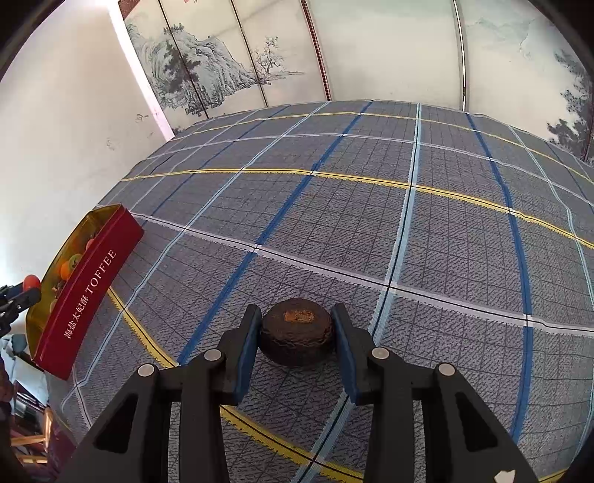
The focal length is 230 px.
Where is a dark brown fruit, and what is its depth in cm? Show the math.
Pixel: (297, 329)
Edges: (260, 332), (333, 332)
Size in pixels = 333 − 260 = 73 px
Physical size ≈ 3.5 cm
Distance = focal length × physical size / size in pixels = 230 × 3.5 / 73 = 11.0 cm
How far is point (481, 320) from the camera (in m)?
0.098
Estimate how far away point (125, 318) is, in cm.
16.6
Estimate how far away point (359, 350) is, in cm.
8.3
